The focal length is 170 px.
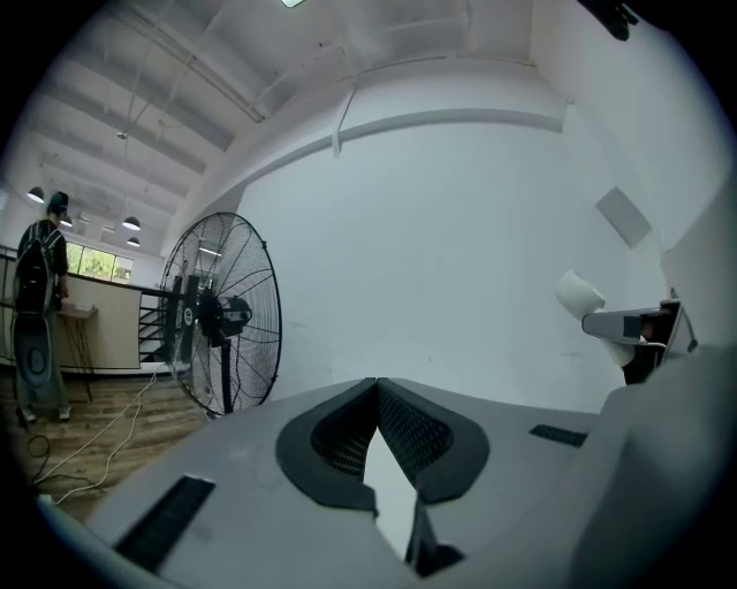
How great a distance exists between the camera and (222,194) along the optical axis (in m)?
1.322

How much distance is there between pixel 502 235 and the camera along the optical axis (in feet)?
1.531

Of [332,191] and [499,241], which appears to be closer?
[499,241]

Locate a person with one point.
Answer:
(40, 311)

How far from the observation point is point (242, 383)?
31.59 inches

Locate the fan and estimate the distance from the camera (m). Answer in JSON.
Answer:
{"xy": [219, 315], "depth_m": 0.500}

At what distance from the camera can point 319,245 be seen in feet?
2.382

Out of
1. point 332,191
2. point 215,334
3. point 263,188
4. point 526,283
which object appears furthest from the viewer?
point 263,188

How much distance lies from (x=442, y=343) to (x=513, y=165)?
29.14 inches

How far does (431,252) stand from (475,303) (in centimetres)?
21.2

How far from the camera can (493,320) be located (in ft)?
1.461

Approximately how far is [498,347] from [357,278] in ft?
1.674

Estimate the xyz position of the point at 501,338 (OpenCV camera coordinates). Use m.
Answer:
(0.376, 0.128, 0.427)

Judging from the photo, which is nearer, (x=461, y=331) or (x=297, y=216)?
(x=461, y=331)

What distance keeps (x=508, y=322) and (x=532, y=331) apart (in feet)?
0.272

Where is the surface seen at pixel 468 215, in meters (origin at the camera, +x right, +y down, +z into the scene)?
(0.328, -0.270, 0.518)

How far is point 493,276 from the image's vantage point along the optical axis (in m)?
0.463

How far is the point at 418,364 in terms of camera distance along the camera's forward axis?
0.504 m

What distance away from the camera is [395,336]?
546 millimetres
